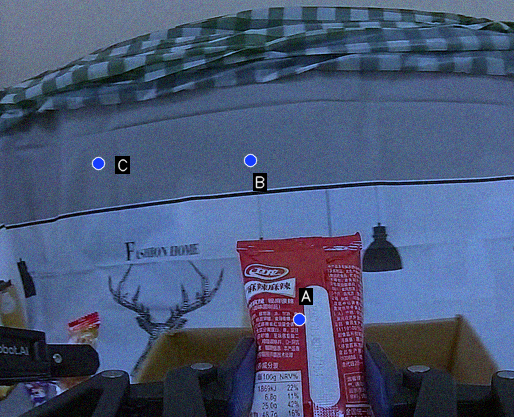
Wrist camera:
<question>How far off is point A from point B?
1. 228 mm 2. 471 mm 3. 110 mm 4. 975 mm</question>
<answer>2</answer>
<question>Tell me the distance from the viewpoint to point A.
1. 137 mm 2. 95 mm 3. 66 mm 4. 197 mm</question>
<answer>1</answer>
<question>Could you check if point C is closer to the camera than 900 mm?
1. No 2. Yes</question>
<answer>2</answer>
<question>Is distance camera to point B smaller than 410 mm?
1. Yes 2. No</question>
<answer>2</answer>
